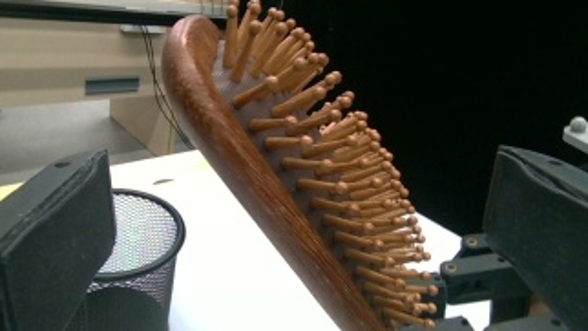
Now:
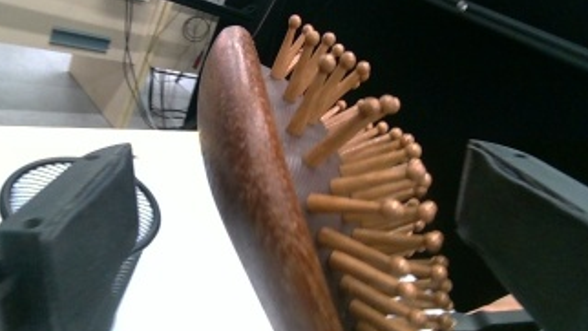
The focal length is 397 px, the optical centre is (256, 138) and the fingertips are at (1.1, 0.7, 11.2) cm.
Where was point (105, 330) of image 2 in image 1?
out of view
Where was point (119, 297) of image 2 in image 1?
[163, 306]
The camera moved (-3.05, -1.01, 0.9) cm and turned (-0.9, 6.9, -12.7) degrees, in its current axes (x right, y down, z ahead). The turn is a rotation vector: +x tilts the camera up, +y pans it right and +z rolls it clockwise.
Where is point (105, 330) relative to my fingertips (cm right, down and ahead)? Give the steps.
Match in image 1: out of view, so can't triangulate
Depth by eye ≈ 25.8 cm
Right of the camera ≈ -10.0 cm
Down from the camera ≈ 12.6 cm
From the fingertips = (right, down, depth) − fingertips = (-10.0, 12.6, 25.8) − (1.1, 0.7, 11.2) = (-11.1, 11.9, 14.6) cm
Is that point where the fingertips would close? no
